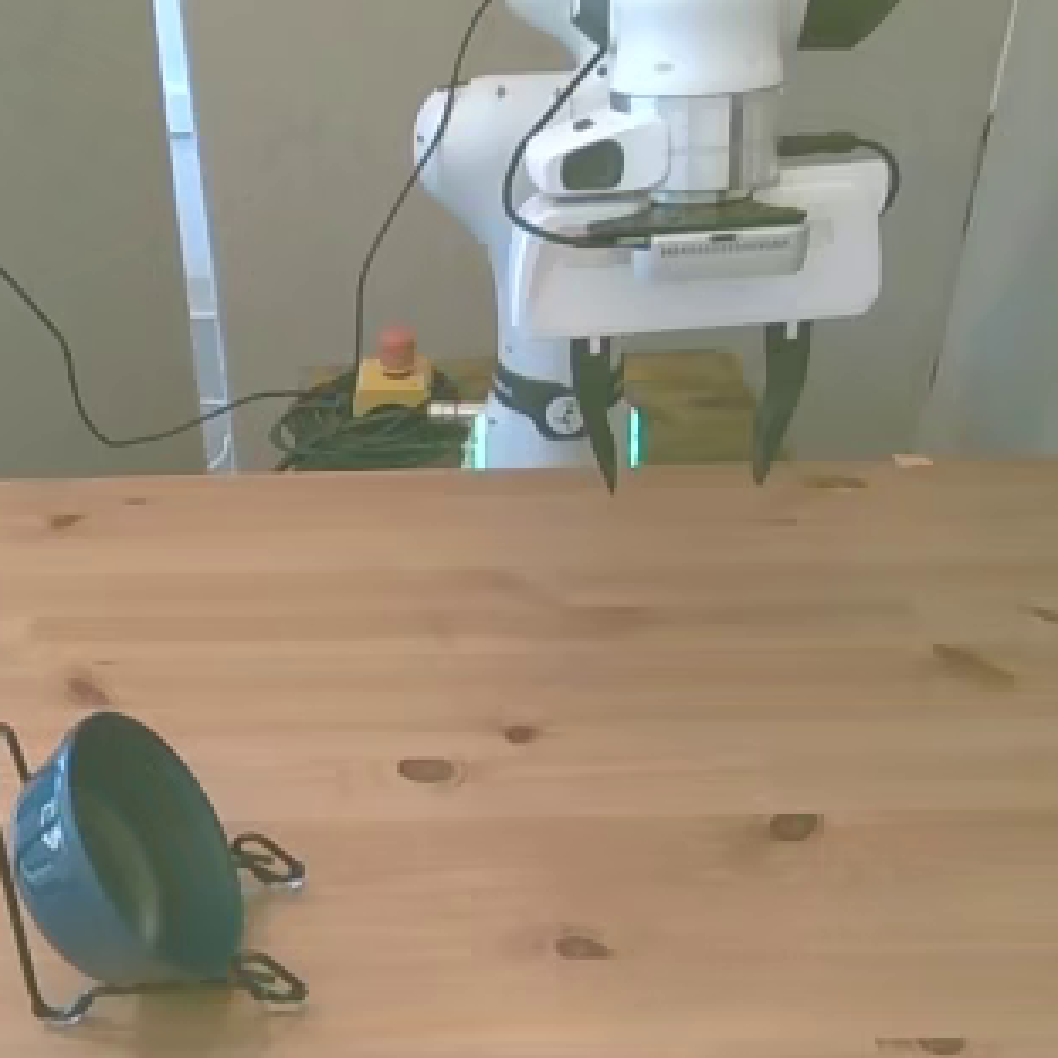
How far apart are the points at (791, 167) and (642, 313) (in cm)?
10.5
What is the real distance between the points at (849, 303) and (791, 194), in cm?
6.9
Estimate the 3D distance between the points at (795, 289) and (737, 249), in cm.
3.9
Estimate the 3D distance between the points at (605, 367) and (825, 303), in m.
0.12
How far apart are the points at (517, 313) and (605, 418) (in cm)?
8.3
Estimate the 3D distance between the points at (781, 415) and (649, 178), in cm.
16.6
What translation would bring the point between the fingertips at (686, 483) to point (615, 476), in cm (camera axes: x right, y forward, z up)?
-4.4, -1.3, 0.3
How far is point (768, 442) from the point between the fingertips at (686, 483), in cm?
5.1
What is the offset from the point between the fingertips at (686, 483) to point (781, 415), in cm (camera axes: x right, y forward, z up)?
4.6, -3.0, 3.6
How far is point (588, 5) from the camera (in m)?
0.69
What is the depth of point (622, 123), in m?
0.67
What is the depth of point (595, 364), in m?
0.74
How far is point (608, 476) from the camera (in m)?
0.77
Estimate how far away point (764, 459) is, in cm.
76.2
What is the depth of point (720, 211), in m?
0.68
